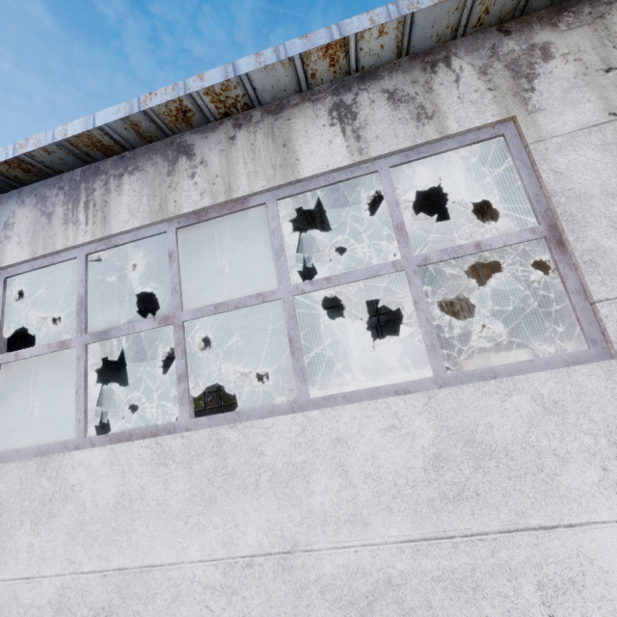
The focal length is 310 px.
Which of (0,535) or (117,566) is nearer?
(117,566)

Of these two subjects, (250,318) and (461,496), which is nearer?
(461,496)

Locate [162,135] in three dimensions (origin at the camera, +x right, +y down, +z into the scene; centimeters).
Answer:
(-159, -188, 335)

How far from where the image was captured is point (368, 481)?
7.47ft

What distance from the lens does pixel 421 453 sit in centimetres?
225

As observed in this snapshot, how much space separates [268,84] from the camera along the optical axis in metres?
2.99

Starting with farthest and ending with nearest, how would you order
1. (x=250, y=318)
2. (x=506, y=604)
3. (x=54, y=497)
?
1. (x=250, y=318)
2. (x=54, y=497)
3. (x=506, y=604)

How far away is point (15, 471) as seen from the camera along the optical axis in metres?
2.91

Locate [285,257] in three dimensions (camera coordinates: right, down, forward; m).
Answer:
(-0.21, -0.47, 2.87)

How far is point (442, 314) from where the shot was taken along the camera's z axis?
1110cm

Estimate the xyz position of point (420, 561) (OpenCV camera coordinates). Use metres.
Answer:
(0.77, 1.73, 2.11)

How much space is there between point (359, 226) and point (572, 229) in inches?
193

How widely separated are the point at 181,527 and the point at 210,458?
1.87 feet

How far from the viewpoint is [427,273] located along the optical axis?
1199 cm

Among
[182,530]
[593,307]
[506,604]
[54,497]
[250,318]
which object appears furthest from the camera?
[250,318]

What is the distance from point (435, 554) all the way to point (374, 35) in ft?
13.6

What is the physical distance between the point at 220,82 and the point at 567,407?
3887 millimetres

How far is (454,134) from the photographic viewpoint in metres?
2.74

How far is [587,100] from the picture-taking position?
2539mm

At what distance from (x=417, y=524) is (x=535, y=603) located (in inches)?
30.5

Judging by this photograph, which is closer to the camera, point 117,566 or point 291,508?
point 291,508

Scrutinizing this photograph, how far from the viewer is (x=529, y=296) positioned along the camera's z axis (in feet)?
17.3

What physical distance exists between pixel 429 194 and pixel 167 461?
6.14m
